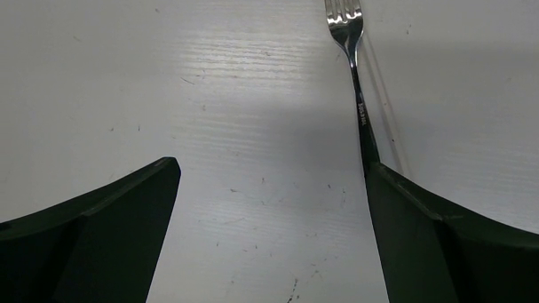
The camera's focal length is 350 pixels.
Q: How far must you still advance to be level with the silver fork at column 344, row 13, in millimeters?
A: 137 mm
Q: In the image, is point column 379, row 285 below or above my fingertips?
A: below
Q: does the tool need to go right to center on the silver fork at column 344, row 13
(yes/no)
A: yes
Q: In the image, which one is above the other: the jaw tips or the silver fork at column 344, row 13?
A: the silver fork at column 344, row 13
